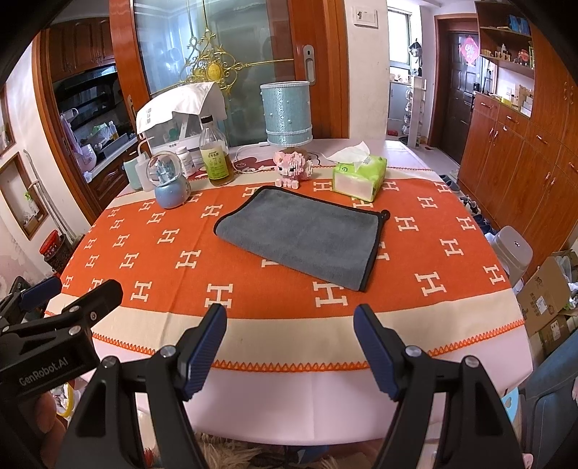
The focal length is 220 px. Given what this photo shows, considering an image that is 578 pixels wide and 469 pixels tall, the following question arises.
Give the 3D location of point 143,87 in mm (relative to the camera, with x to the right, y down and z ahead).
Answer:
(-607, -668, 579)

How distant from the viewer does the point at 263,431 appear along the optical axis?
196 mm

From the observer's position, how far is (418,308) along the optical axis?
0.284 meters

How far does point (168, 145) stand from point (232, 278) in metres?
0.604

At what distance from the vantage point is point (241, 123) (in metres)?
0.778

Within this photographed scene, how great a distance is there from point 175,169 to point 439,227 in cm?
64.2

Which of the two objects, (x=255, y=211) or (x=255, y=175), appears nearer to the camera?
(x=255, y=211)

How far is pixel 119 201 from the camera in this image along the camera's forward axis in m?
0.627

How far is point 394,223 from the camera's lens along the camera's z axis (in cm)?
41.4

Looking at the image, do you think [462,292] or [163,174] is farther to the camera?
[163,174]

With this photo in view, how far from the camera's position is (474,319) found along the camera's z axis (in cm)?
24.9

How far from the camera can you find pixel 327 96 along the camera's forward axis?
66.4 cm

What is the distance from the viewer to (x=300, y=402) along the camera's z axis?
21.9cm

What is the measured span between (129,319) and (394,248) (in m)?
0.500

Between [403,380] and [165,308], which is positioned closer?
[403,380]

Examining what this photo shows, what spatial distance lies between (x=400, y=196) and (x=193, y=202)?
52.2 centimetres

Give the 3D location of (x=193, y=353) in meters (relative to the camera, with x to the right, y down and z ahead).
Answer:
(-0.040, 0.044, 0.078)
